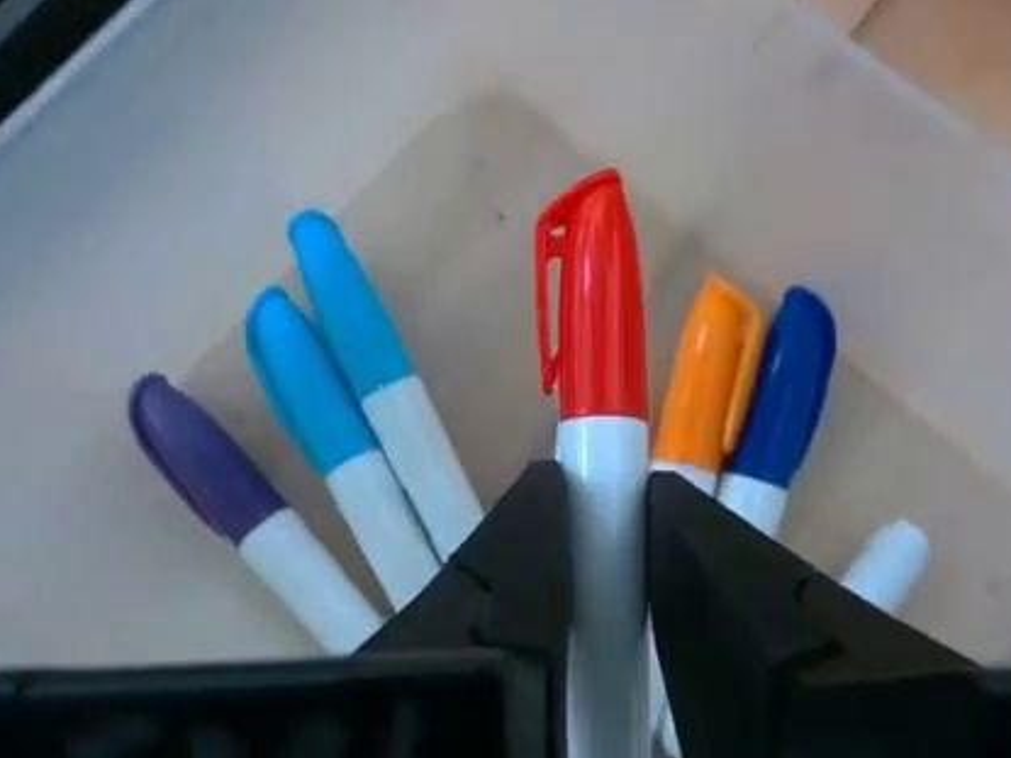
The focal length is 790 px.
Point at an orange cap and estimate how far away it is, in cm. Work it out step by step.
Location: (719, 335)
Edge pixels: (676, 364), (752, 382)
Span in the image = √((752 − 676)² + (382 − 364)²) = 78 px
Actual span ≈ 1.5 cm
Depth = focal length × actual span / span in the image = 790 × 1.5 / 78 = 15.2 cm
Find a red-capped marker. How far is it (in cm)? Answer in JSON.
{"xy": [595, 361], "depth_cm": 10.4}
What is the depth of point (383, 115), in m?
0.168
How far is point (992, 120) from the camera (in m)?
0.165
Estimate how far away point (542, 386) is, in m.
0.156
